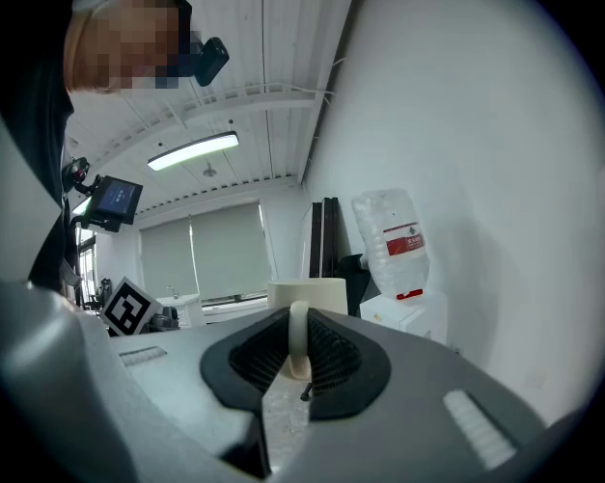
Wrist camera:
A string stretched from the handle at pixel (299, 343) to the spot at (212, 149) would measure 6.3 feet.
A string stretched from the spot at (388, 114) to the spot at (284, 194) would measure 7.9 feet.
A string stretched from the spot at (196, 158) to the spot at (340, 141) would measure 6.6 feet.
